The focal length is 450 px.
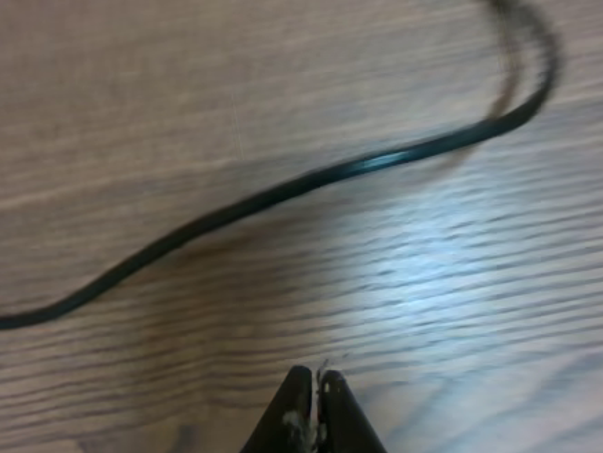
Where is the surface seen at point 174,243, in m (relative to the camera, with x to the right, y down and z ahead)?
(-0.047, 0.006, 0.169)

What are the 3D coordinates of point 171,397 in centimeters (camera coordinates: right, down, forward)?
(-4.6, 6.1, 16.2)

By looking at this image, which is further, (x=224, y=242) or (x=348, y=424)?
(x=224, y=242)

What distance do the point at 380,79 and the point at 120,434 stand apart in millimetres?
162

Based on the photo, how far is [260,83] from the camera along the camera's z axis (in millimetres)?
176

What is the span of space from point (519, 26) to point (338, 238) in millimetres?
109

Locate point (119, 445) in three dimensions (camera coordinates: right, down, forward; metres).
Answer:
(-0.065, 0.078, 0.161)

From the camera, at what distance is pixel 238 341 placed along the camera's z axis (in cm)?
16.2

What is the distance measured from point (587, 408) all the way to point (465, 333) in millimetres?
49

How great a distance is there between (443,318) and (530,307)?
31mm

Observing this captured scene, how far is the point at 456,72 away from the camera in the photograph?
0.170 m

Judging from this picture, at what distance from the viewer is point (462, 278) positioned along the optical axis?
15.9 centimetres

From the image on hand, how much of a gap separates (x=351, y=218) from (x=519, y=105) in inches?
3.04

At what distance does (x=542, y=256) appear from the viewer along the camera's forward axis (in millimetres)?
158

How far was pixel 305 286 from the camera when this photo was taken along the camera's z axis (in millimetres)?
164

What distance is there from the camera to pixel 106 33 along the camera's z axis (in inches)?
7.24

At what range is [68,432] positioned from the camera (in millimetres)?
163

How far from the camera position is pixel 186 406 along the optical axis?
16.1cm

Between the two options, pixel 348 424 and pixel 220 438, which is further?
pixel 220 438

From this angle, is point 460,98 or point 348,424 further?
point 460,98

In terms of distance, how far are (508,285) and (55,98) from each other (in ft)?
0.616
